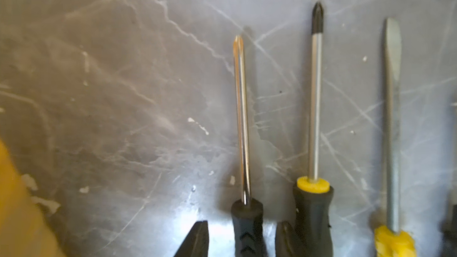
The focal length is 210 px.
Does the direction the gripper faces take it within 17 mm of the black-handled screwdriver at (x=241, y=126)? Nope.
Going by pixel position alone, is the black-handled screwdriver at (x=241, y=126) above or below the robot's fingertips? Above.
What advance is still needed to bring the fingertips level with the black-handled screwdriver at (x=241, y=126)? Approximately 27 mm.
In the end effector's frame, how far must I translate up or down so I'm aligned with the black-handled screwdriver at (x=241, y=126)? Up by 36 mm.
